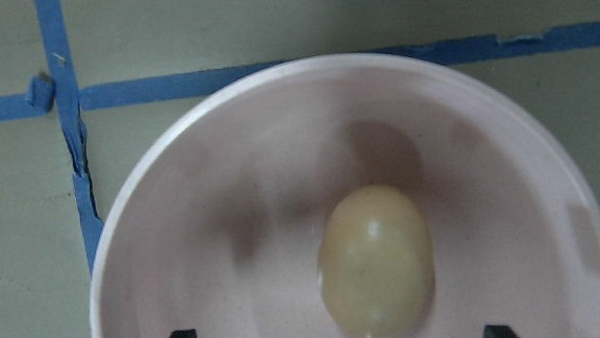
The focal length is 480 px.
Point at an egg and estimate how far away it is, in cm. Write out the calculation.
Location: (377, 264)
Edges: (319, 270), (432, 257)
Size in pixels = sqrt((432 - 319)**2 + (270 - 257)**2) = 114 px
Physical size ~ 4.1 cm
Depth = focal length * physical size / size in pixels = 480 * 4.1 / 114 = 17.3 cm
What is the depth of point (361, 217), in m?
0.172
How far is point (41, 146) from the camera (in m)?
0.197
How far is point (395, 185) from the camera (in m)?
0.192
